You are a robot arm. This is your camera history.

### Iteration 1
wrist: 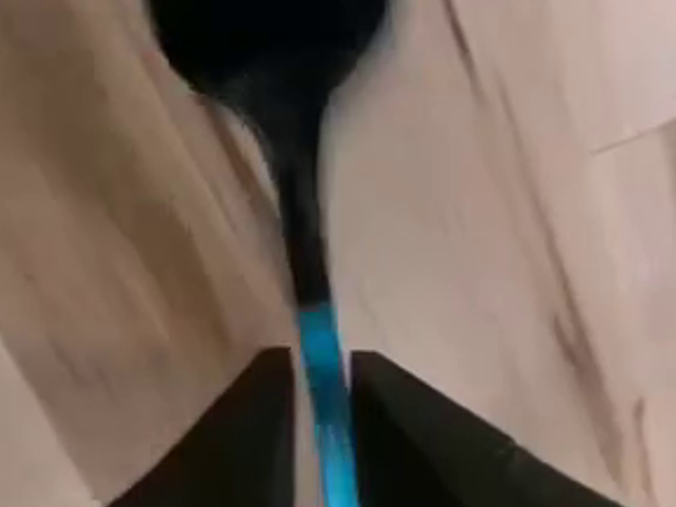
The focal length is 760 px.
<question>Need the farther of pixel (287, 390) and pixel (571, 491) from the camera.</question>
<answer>Pixel (287, 390).</answer>
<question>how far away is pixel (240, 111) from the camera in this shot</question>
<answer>Approximately 9.9 cm.</answer>
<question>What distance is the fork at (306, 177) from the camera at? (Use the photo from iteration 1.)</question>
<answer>Approximately 10.2 cm.</answer>

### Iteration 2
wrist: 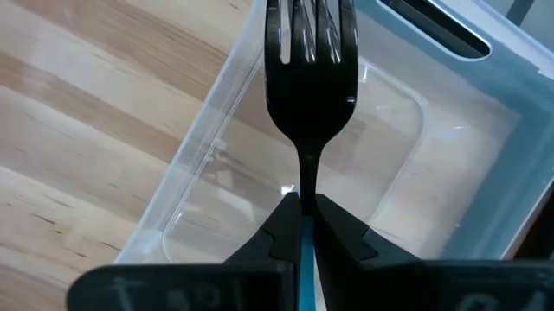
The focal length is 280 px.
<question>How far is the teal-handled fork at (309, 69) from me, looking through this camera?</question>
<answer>Approximately 9.2 cm.</answer>
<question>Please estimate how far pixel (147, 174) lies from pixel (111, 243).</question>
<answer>Approximately 5.1 cm.</answer>
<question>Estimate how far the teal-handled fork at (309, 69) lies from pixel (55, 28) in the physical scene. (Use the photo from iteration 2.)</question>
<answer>Approximately 15.8 cm.</answer>
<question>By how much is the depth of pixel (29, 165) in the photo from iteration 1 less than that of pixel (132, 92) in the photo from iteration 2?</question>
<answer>6.8 cm.</answer>
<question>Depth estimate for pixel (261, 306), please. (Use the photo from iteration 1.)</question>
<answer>Approximately 11.2 cm.</answer>
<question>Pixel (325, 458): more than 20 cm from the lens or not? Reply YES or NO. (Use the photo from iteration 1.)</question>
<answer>NO.</answer>
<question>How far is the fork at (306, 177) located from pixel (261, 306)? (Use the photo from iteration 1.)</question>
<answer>Approximately 2.2 cm.</answer>
